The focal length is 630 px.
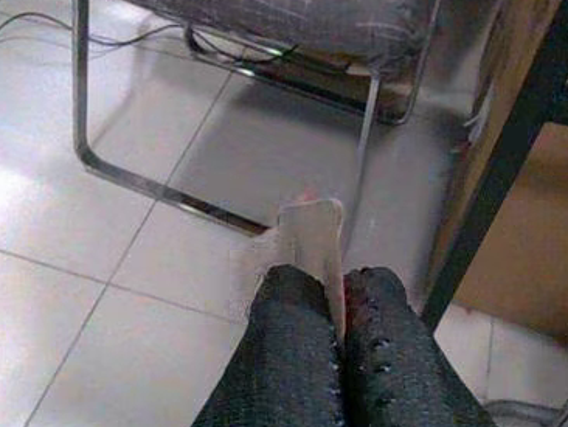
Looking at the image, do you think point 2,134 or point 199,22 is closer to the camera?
point 199,22

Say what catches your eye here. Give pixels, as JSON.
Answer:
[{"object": "small beige scrap", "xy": [312, 233]}]

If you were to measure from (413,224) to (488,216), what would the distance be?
18.90 inches

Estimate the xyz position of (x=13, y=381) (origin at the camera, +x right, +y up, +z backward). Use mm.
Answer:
(-349, -216, -799)

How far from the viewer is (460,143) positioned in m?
1.150

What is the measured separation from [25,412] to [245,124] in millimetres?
602

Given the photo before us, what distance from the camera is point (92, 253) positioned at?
934 mm

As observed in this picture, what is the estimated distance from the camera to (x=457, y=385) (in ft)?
0.225

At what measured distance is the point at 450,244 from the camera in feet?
1.927

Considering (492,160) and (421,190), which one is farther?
(421,190)

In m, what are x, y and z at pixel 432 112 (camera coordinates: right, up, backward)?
(0.282, 0.191, -1.204)

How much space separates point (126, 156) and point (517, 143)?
72.4 cm

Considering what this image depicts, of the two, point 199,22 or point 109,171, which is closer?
point 199,22

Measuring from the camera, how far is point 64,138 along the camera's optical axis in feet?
3.529

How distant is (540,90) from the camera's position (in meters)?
0.463

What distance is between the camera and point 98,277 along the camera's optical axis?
2.986 feet

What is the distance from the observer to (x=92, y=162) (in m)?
1.026

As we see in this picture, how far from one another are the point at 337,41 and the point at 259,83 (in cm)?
54.8
